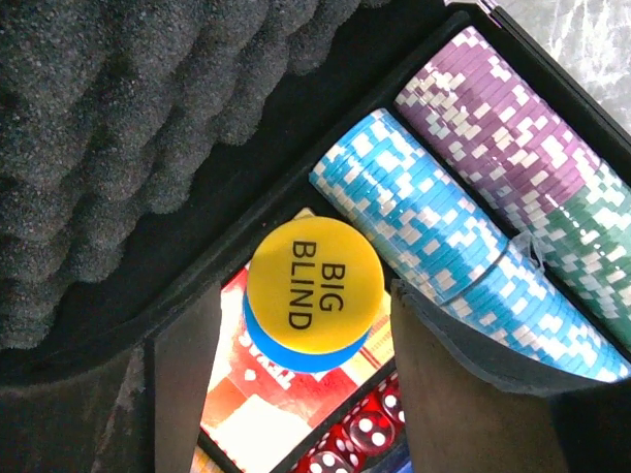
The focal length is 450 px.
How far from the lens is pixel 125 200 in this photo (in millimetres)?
139

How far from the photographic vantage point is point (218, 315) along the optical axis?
14.6 centimetres

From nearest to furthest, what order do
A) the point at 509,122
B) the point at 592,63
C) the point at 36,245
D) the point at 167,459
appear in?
the point at 167,459
the point at 36,245
the point at 509,122
the point at 592,63

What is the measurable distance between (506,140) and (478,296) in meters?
0.054

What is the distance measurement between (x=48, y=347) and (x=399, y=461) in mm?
139

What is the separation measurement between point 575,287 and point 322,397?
0.343 ft

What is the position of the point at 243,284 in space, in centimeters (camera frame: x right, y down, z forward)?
(-2.8, 1.9, 17.5)

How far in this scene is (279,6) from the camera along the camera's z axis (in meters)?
0.119

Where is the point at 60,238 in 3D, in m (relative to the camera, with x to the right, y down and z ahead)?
(-0.073, 0.000, 0.128)

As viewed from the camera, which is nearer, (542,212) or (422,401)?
(422,401)

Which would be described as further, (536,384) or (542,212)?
(542,212)

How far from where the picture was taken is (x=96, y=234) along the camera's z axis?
0.141 meters

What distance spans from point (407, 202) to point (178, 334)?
87 millimetres

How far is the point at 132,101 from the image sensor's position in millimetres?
102

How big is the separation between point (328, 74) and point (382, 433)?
13.6cm

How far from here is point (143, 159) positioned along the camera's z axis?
0.418ft

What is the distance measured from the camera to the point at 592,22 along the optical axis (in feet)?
0.639

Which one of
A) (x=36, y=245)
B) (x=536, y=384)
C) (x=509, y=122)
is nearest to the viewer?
(x=536, y=384)

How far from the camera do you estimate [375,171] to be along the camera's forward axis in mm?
154

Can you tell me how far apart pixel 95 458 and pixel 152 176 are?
97 mm

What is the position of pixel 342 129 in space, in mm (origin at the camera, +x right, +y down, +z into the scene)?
(10, -38, 159)

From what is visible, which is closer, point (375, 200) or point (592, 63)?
point (375, 200)

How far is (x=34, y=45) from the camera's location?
0.071m
